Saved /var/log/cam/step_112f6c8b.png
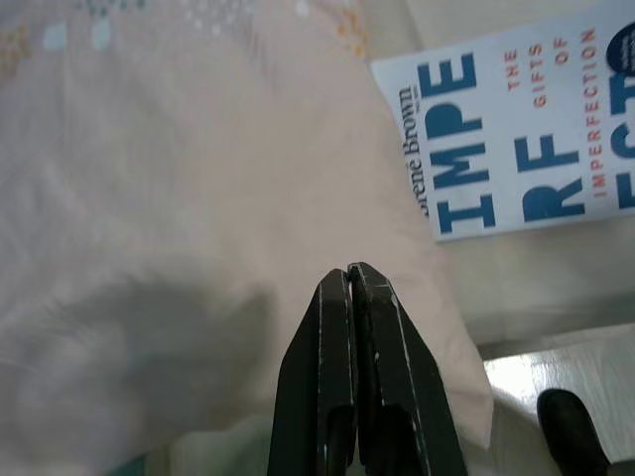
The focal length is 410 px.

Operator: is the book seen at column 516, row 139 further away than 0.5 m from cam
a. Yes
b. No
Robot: b
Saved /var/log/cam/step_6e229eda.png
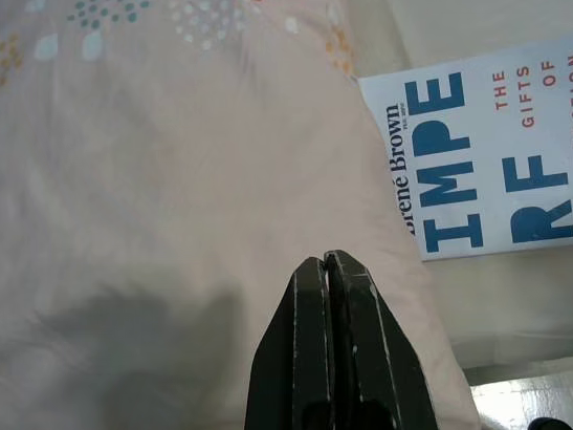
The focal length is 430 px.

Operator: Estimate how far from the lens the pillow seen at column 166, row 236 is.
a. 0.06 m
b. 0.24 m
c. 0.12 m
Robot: b
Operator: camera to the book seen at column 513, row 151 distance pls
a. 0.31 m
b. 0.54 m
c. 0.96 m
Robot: a
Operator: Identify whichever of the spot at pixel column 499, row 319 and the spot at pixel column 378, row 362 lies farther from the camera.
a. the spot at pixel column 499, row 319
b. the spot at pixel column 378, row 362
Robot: a
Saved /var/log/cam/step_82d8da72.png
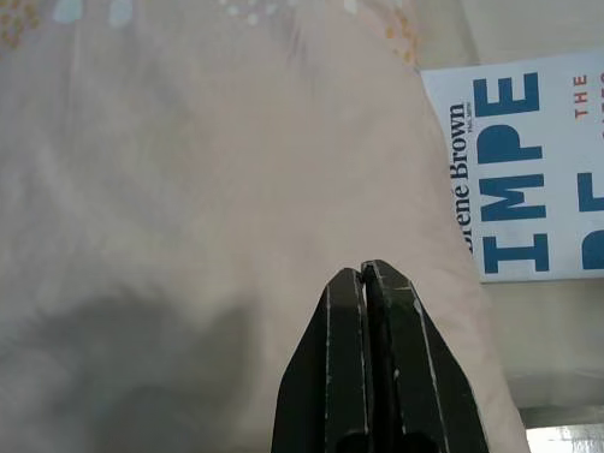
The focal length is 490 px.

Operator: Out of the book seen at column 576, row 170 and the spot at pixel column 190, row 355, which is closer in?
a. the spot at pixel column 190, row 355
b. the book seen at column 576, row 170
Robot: a
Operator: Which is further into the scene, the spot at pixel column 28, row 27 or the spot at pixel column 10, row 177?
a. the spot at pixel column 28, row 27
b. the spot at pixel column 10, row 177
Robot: a
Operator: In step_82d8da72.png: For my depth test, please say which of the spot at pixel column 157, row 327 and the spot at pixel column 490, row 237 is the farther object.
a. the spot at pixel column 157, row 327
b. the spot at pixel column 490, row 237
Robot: b
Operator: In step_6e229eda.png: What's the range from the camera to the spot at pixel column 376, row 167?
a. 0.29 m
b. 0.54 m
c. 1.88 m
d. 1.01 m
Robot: a
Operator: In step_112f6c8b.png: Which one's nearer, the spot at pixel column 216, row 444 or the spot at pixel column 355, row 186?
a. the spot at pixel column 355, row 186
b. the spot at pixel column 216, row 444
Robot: a
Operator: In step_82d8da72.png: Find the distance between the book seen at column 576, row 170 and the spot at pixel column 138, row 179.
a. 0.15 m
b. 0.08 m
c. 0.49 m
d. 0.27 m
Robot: d
